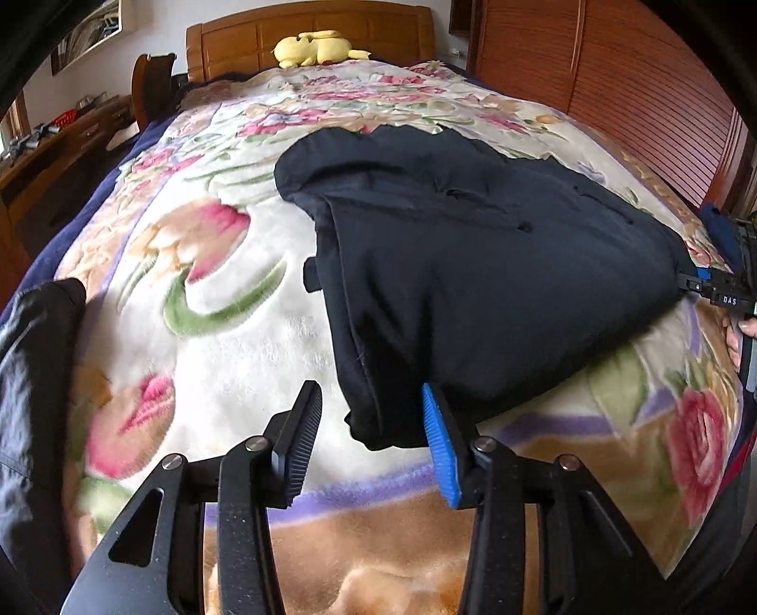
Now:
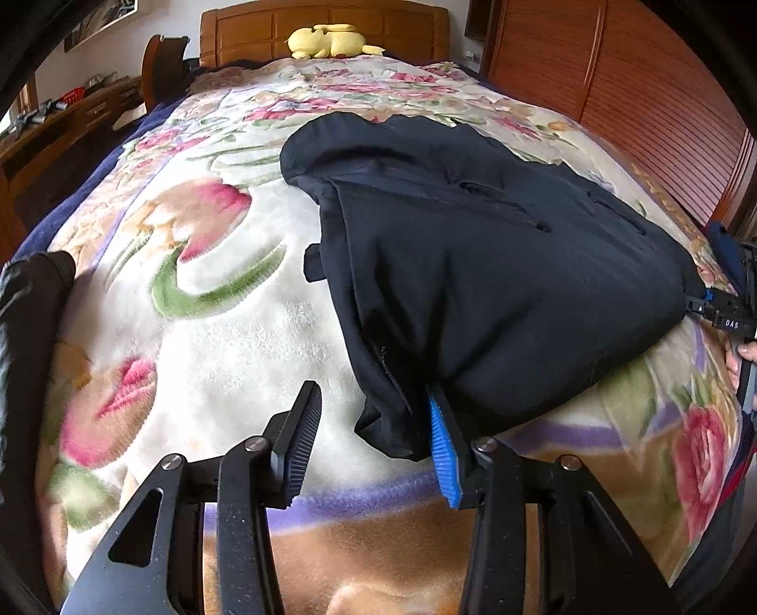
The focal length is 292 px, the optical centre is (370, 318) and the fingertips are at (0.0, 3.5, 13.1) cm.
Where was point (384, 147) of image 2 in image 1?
[372, 161]
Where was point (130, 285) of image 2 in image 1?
[142, 307]
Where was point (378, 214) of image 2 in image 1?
[368, 227]
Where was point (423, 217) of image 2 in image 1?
[410, 228]
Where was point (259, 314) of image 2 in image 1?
[266, 329]
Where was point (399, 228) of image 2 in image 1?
[388, 239]
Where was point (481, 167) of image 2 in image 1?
[466, 173]
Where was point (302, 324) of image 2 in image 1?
[305, 336]
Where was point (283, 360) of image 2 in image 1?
[290, 369]
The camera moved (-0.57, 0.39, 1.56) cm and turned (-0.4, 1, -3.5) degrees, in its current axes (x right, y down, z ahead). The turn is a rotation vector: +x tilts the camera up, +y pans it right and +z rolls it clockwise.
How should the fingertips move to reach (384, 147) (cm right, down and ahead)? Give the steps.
Match in image 1: (372, 161)
Lens distortion: too large to triangulate
Estimated depth ≈ 22.5 cm
Right of the camera ≈ 1.2 cm
Down from the camera ≈ -15.1 cm
Offset = (right, down, depth) − fingertips = (1.2, -15.1, 22.5) − (0.0, 3.5, 13.1) = (1.2, -18.6, 9.4) cm
If I closed now, would that point be between the fingertips? no
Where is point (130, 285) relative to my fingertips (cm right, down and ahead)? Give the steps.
Match in image 1: (142, 307)
Lens distortion: too large to triangulate
Estimated depth ≈ 17.2 cm
Right of the camera ≈ -19.0 cm
Down from the camera ≈ -2.7 cm
Offset = (right, down, depth) − fingertips = (-19.0, -2.7, 17.2) − (0.0, 3.5, 13.1) = (-19.0, -6.2, 4.1) cm
If I closed now, would that point be between the fingertips? no
